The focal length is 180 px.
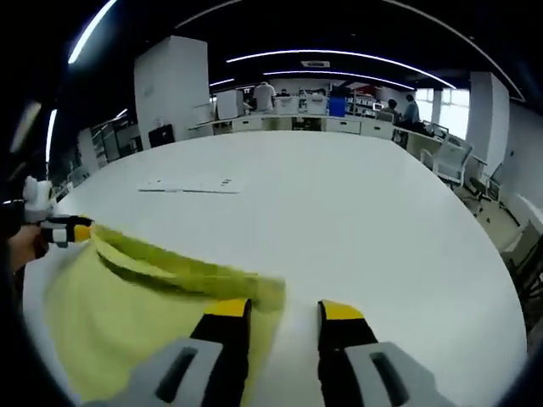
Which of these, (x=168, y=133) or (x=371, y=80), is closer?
(x=168, y=133)

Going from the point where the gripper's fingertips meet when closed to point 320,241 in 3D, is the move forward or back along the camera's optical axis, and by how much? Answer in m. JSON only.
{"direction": "forward", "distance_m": 0.045}

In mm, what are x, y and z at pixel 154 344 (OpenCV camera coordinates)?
(-94, 96, 83)

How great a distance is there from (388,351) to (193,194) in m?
0.306

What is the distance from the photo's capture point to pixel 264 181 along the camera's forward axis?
28.8 cm

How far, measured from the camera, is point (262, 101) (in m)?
3.123

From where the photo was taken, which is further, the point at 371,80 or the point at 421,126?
the point at 371,80

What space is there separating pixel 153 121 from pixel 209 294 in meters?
3.262

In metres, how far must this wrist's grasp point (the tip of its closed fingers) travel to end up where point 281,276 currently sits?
0.019

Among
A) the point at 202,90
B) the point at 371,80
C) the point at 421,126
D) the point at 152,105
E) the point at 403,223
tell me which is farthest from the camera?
the point at 371,80

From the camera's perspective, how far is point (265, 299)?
12.3 centimetres

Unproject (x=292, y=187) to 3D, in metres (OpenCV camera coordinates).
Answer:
(0.018, -0.043, 0.264)

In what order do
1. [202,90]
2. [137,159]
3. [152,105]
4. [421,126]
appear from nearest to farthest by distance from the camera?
1. [137,159]
2. [421,126]
3. [152,105]
4. [202,90]

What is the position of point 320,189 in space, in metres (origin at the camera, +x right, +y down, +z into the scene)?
(0.059, -0.040, 0.255)

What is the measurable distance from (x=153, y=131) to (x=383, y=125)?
3.147 metres

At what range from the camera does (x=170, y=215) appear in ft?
0.743

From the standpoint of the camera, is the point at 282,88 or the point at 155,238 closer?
the point at 155,238

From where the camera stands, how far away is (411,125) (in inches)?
59.81

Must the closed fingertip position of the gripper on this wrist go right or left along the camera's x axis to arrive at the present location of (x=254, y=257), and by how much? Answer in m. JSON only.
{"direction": "left", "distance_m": 0.034}

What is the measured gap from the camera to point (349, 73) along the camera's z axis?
374.6cm

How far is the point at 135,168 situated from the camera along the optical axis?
51.5 centimetres

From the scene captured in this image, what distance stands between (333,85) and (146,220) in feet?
19.006

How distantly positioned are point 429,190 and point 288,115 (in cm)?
200.6

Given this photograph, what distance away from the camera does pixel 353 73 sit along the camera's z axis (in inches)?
146.60

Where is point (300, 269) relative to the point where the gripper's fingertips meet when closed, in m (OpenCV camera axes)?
(0.006, -0.010, 0.020)

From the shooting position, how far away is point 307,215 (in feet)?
0.680

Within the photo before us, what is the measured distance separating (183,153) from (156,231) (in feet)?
1.491
